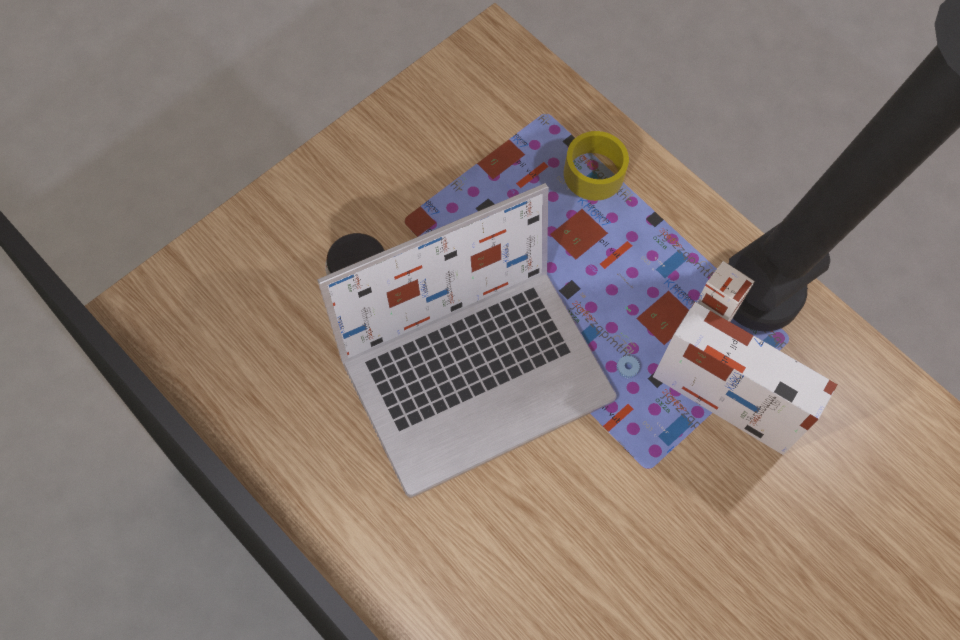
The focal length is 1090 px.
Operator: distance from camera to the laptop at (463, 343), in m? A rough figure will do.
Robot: 1.5 m
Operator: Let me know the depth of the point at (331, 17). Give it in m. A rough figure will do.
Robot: 2.7 m
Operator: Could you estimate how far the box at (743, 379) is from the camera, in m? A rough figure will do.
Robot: 1.4 m
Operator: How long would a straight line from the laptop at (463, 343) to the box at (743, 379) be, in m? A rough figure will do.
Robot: 0.4 m
